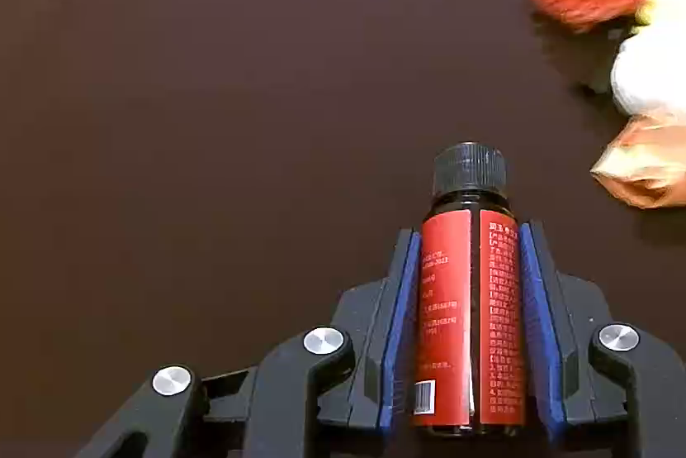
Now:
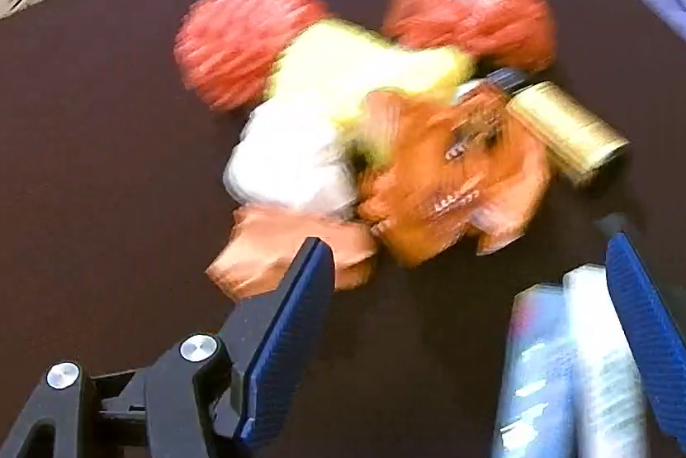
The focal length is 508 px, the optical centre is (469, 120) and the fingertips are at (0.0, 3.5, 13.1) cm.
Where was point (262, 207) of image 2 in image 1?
[654, 120]
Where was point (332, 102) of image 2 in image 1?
out of view
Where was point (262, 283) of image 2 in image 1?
[675, 187]
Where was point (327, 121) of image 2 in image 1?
out of view
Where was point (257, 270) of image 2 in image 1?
[668, 175]
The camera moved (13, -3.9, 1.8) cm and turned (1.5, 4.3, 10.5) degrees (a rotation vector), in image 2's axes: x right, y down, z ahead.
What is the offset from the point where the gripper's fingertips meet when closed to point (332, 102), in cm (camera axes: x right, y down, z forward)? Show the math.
In image 1: out of view, so can't triangulate
Depth ≈ 17.7 cm
Right of the camera = (x − centre x) × depth ÷ focal length = (332 − 469) × 17.7 ÷ 508 = -4.8 cm
Down from the camera = (y − centre y) × depth ÷ focal length = (102 − 120) × 17.7 ÷ 508 = -0.6 cm
From the fingertips = (right, down, depth) − fingertips = (-4.8, -0.6, 17.7) − (0.0, 3.5, 13.1) = (-4.8, -4.1, 4.6) cm
Would closing now pinch that exact spot? no
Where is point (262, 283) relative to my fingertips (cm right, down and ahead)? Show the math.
In image 1: (675, 187)
Lens distortion: too large to triangulate
Depth ≈ 15.2 cm
Right of the camera ≈ -6.9 cm
Down from the camera ≈ 5.4 cm
From the fingertips = (right, down, depth) − fingertips = (-6.9, 5.4, 15.2) − (0.0, 3.5, 13.1) = (-6.9, 1.9, 2.1) cm
Would closing now pinch that exact spot? no
